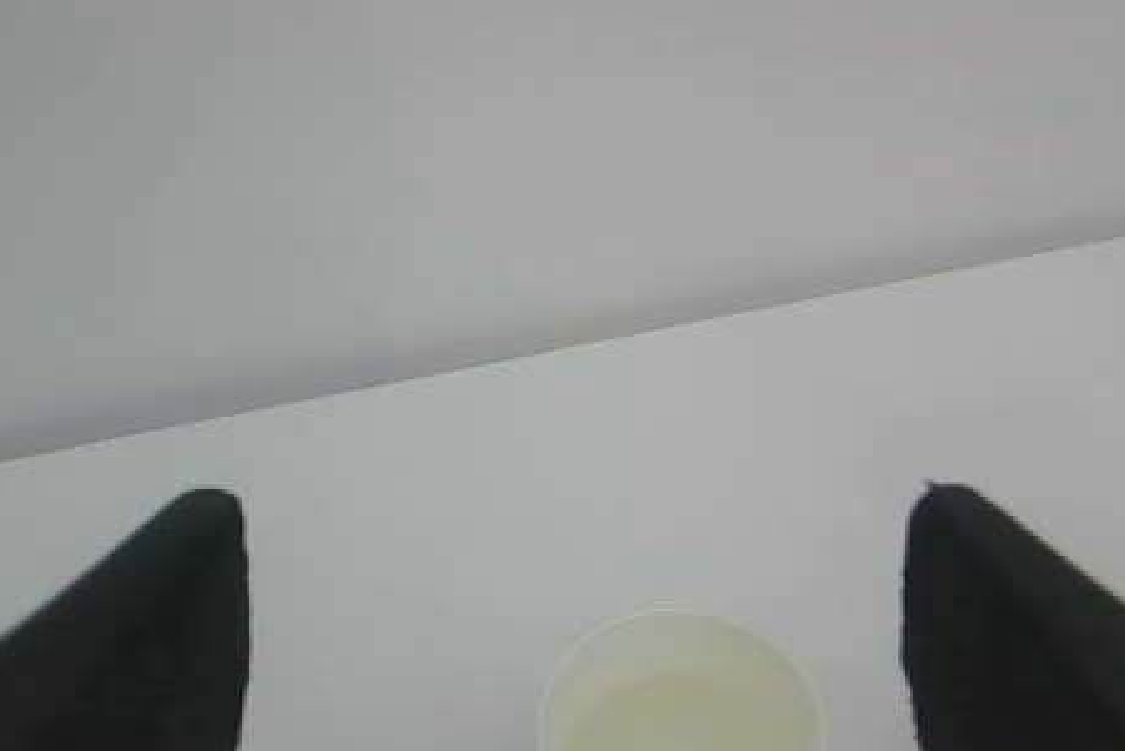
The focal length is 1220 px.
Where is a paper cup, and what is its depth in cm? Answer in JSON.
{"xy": [679, 737], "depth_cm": 36.2}
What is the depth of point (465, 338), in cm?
60.6
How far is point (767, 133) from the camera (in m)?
0.57
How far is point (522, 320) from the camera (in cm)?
60.6
